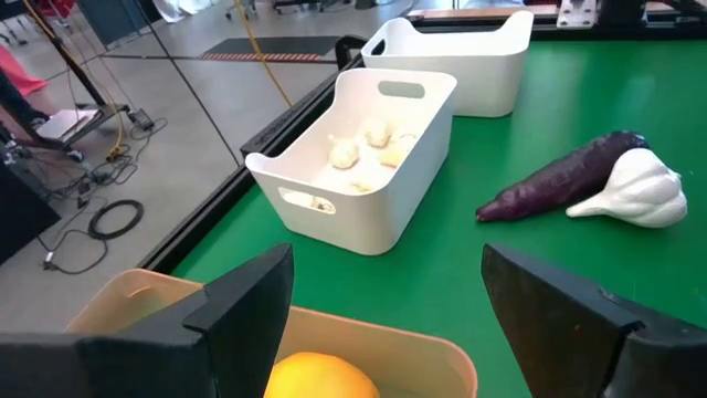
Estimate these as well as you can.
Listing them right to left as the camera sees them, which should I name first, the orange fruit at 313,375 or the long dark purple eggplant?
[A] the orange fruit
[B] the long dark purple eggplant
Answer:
B
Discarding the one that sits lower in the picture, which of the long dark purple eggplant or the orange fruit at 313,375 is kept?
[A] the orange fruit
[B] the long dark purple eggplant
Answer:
B
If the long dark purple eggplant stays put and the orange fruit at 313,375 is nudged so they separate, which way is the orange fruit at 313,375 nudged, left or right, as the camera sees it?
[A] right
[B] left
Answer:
B
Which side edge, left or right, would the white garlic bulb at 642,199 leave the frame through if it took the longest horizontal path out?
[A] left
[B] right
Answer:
A
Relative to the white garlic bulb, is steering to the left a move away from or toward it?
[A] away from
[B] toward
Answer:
A
